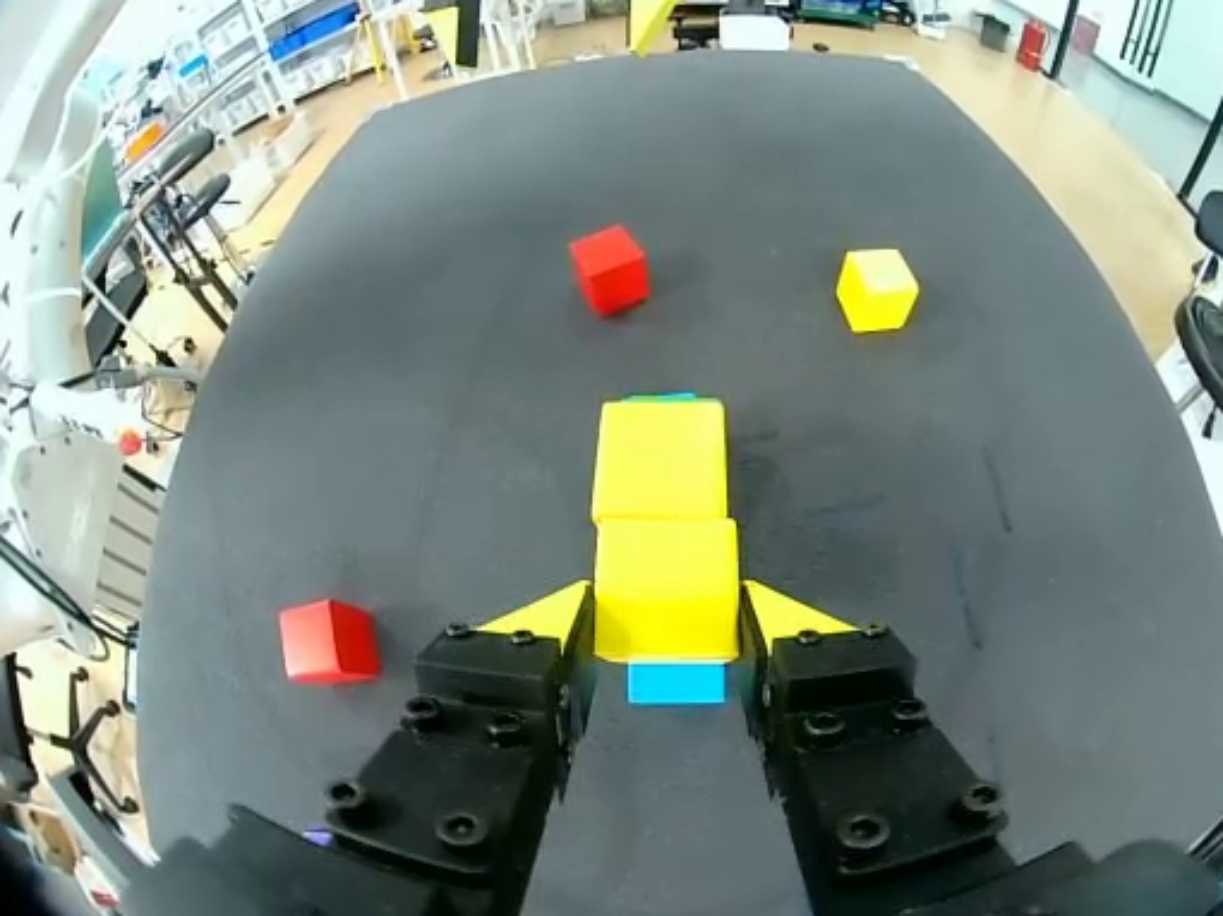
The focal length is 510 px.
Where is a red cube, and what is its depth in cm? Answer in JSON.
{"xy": [607, 260], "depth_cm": 24.1}
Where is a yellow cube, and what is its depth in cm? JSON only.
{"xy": [878, 288], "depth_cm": 22.7}
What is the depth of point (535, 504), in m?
0.205
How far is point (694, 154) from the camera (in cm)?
34.4
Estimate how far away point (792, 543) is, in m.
0.194
